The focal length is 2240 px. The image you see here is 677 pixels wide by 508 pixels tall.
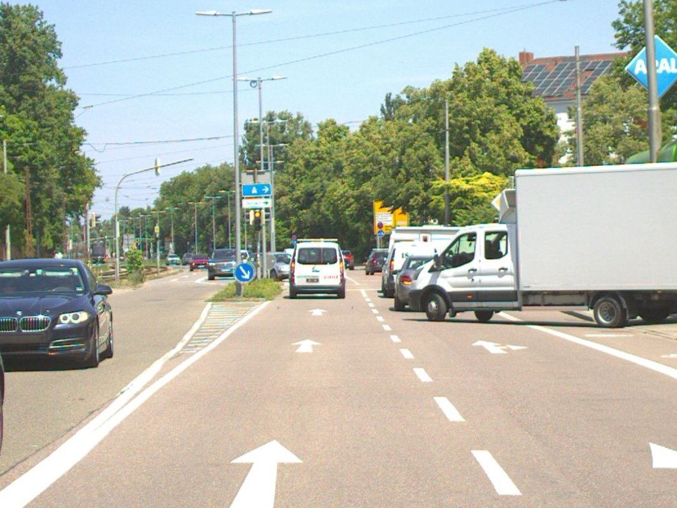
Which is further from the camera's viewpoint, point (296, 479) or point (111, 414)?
point (111, 414)

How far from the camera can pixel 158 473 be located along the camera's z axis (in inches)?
586

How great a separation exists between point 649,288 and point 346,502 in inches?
1314

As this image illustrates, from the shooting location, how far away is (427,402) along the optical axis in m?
21.8

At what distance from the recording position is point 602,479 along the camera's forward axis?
14855 mm

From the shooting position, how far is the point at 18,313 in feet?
92.8

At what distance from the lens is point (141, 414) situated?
66.2 ft

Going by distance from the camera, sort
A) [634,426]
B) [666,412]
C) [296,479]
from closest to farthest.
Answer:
1. [296,479]
2. [634,426]
3. [666,412]

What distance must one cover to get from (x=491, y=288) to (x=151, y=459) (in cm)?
3298

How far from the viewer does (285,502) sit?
13.3 m

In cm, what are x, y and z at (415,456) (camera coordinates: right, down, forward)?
(56, 147, 1624)

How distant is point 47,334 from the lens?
28.4 meters

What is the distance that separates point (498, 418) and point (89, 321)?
986 cm

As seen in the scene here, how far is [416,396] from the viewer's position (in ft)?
74.7

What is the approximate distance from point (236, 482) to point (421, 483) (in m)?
1.19

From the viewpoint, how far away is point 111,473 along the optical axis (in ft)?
48.7

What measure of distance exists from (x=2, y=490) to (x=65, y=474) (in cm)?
99

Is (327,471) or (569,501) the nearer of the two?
(569,501)

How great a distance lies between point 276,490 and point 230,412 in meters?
6.48

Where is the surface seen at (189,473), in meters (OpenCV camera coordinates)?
(-1.00, 1.45, 14.95)

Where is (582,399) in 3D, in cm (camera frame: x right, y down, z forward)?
(246, 145, 2252)

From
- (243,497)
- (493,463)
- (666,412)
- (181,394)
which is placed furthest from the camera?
(181,394)

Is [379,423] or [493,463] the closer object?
[493,463]
